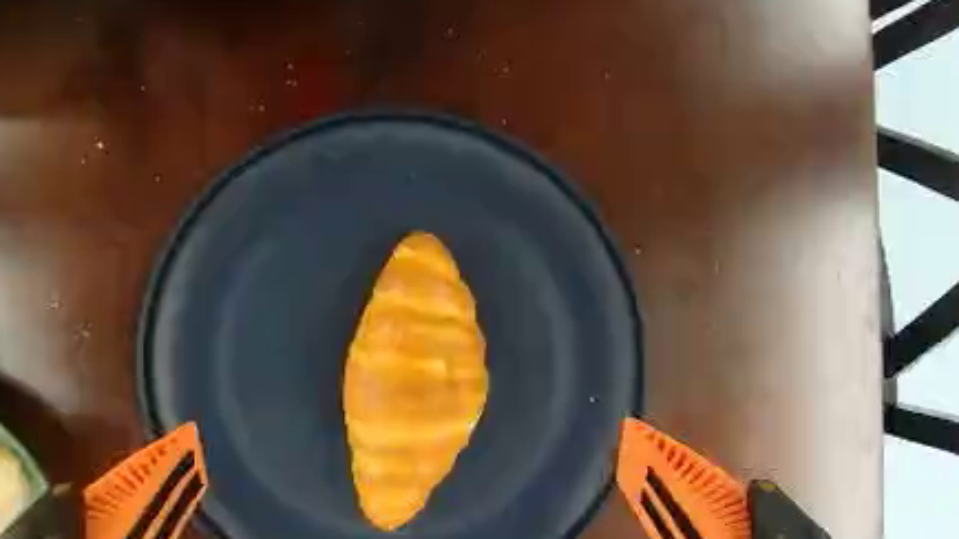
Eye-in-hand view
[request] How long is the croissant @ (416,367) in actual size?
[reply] Based on the photo, the length of the croissant @ (416,367) is estimated at 13.6 centimetres.
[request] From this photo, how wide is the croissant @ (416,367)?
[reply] The croissant @ (416,367) is roughly 6.5 centimetres across.
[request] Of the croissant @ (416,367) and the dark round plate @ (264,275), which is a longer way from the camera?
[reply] Of the croissant @ (416,367) and the dark round plate @ (264,275), the one farther from the camera is the dark round plate.
